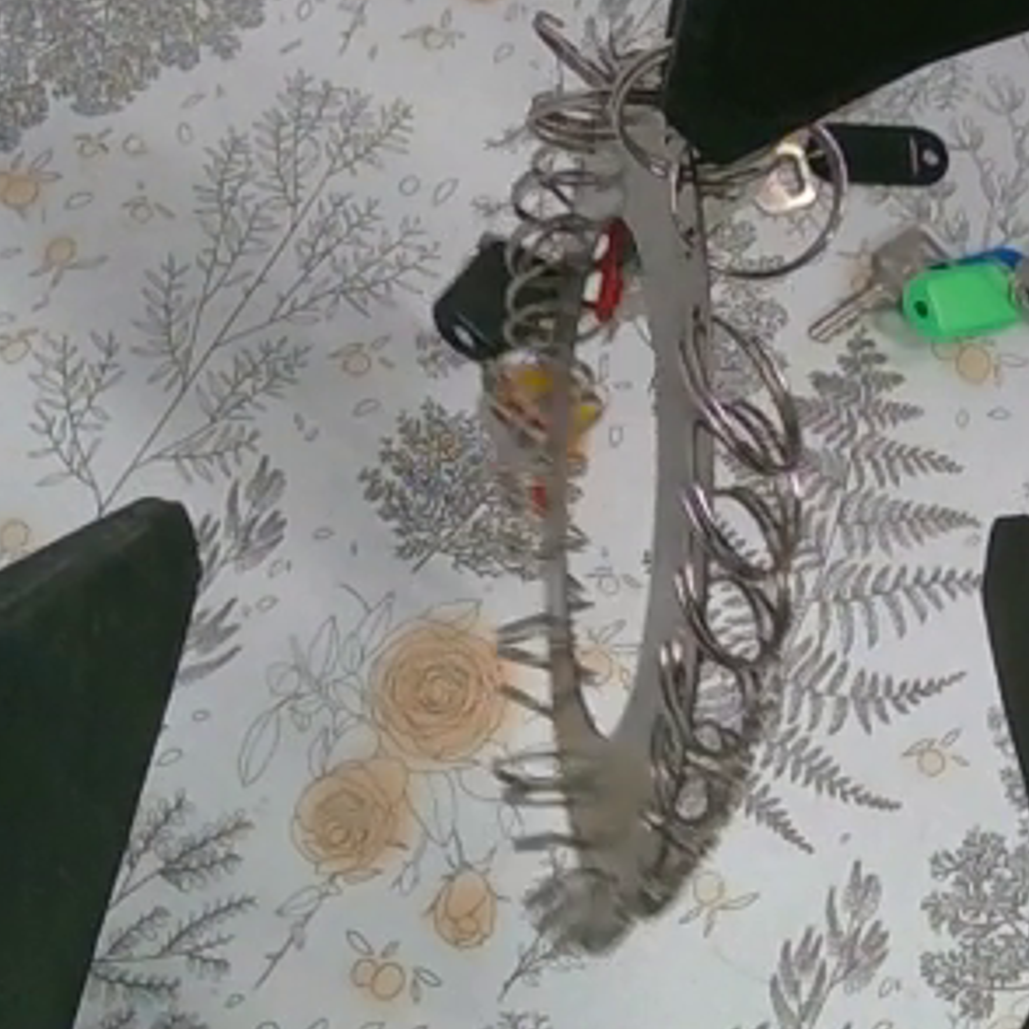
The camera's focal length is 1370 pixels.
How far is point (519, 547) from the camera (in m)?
0.395
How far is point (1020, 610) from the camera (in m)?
0.141
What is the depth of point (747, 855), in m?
0.371
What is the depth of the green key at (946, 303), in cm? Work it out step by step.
True size: about 3.7 cm
Edges: (903, 309), (1014, 295)
Apparent size = sqrt((1014 - 903)^2 + (309 - 295)^2) = 112 px
Distance = focal length * true size / apparent size = 1370 * 3.7 / 112 = 45.3 cm
